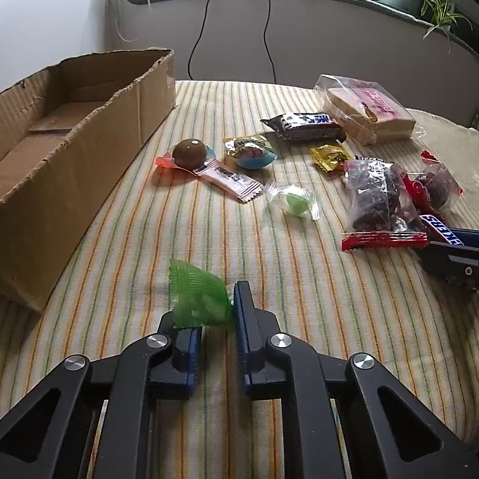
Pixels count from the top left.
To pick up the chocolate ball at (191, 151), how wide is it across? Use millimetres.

My estimate is 25 millimetres.

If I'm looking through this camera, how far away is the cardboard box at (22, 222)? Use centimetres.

8.9 centimetres from the camera.

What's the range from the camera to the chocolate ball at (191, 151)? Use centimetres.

Depth: 19.4 centimetres.

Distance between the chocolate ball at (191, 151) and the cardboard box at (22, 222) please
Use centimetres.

Just about 13.1 centimetres.

